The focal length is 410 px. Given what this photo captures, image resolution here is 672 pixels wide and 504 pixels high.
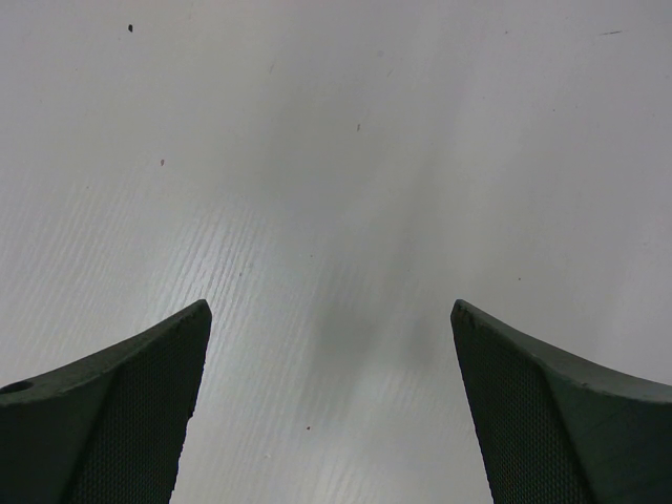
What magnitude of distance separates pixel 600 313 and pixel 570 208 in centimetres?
6.2

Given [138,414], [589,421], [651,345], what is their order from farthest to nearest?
1. [651,345]
2. [138,414]
3. [589,421]

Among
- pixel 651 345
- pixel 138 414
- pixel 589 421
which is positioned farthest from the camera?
pixel 651 345

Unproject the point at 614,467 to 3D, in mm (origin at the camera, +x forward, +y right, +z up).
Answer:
(63, 44, -33)

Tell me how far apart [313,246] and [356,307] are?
1.69 inches

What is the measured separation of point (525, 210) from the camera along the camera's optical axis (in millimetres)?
237

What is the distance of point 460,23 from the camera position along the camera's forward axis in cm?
24.6

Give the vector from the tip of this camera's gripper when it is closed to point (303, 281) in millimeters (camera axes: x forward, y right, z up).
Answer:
(88, -15, 4)

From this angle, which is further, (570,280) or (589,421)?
(570,280)

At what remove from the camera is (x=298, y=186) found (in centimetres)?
24.1

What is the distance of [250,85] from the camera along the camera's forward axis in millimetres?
246

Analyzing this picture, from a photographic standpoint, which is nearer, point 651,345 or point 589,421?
point 589,421

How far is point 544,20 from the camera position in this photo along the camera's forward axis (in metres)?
0.245

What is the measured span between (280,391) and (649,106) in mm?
272

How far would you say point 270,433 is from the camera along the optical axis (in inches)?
9.12

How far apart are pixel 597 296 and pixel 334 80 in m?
0.199

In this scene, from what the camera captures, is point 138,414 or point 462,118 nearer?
point 138,414

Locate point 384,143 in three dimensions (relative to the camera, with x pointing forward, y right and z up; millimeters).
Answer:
(242, 30, 65)

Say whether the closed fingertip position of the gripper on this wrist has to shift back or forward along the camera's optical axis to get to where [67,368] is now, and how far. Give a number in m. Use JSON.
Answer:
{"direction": "back", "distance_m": 0.060}

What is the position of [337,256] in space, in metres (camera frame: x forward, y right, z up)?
(0.238, 0.002, -0.002)

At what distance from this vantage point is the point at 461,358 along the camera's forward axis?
139 millimetres

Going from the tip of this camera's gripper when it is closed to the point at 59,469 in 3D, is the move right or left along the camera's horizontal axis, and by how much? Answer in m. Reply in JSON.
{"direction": "left", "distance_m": 0.044}

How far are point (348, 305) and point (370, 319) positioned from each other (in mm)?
15

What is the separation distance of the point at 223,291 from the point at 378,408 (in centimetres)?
11.1

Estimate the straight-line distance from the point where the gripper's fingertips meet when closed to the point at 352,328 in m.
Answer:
0.089

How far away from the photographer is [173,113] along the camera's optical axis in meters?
0.246

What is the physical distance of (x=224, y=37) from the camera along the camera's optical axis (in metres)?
0.248
